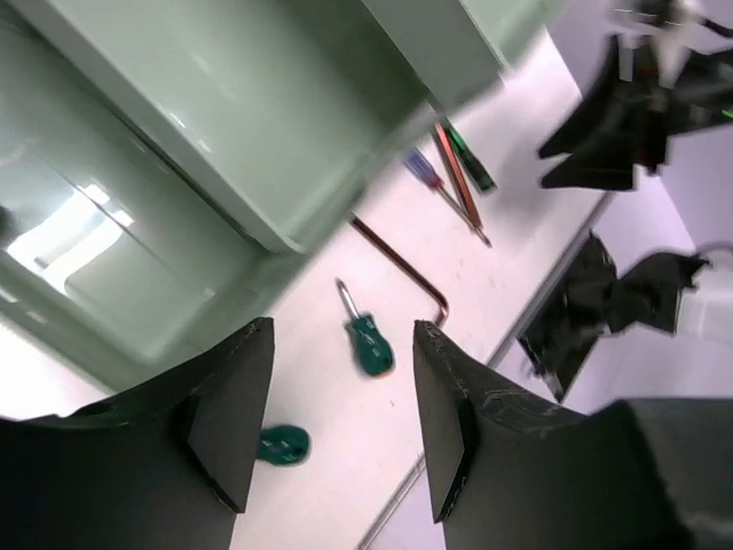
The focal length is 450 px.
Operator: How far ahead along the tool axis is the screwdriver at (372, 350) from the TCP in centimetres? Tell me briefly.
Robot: 13.2 cm ahead.
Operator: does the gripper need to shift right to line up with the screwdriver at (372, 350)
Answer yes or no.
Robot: yes
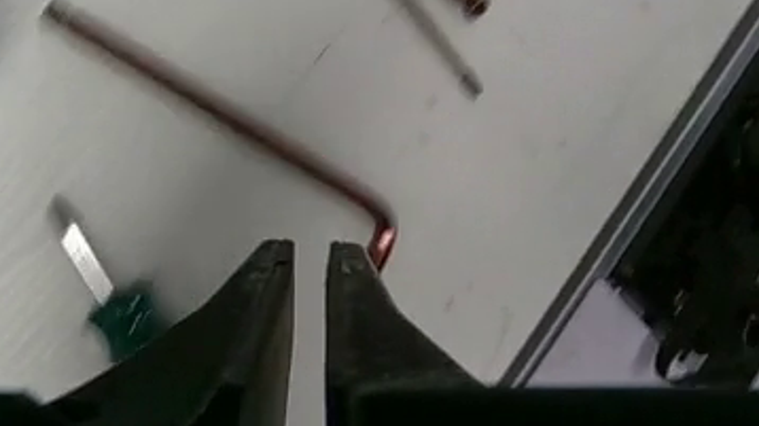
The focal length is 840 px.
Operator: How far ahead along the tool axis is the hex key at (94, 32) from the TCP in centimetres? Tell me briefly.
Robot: 14.0 cm ahead.
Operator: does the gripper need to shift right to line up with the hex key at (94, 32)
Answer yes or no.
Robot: no
